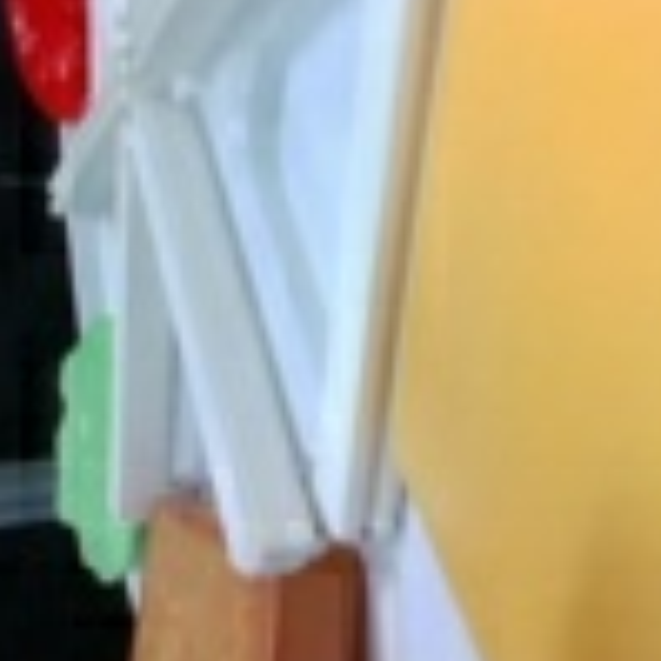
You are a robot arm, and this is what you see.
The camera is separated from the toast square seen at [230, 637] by 5.8 inches.
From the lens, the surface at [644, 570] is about 2.4 inches away.
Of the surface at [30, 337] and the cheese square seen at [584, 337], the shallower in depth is the cheese square seen at [584, 337].
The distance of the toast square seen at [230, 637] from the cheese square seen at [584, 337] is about 3.7 inches.
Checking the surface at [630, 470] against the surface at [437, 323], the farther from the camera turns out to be the surface at [437, 323].
